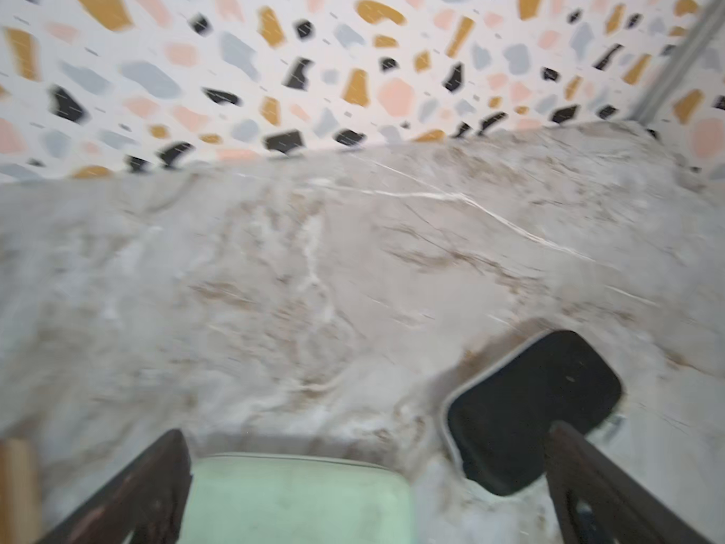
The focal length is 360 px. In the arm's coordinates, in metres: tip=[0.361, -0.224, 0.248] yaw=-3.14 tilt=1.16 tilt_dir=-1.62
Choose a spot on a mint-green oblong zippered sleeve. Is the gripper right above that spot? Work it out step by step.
Mint-green oblong zippered sleeve: at (296, 501)
Going straight down, the gripper lands at: (337, 512)
Error right in the picture ≈ -0.029 m
Error up in the picture ≈ 0.006 m
Picture right, in the arm's axes = (cos(yaw), sin(yaw)) = (cos(-3.14), sin(-3.14)) = (-1.000, -0.002)
Picture up, in the arm's axes = (-sin(yaw), cos(yaw)) = (0.002, -1.000)
Move = error right × picture right + error up × picture up = -0.029 × (-1.000, -0.002) + 0.006 × (0.002, -1.000) = (0.029, -0.006) m
Goal = tip + move = (0.361, -0.224) + (0.029, -0.006) = (0.390, -0.230) m
Distance to move = √(0.029² + (-0.006)²) = 0.030 m
Lined up (within 0.02 m)? 0.030 ≥ 0.02, so no
